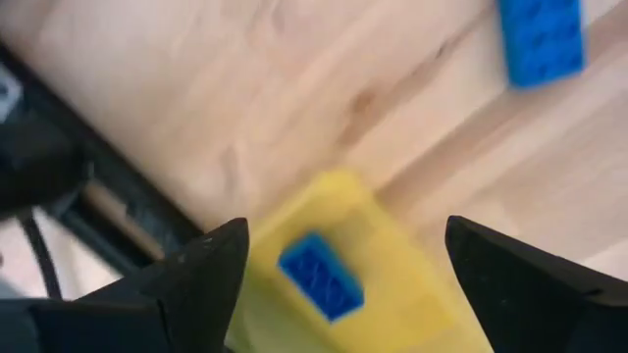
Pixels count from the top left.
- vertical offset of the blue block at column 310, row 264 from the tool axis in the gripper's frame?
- Down 0.082 meters
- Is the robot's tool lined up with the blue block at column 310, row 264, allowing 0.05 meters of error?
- Nope
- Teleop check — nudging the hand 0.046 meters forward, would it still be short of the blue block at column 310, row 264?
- Yep
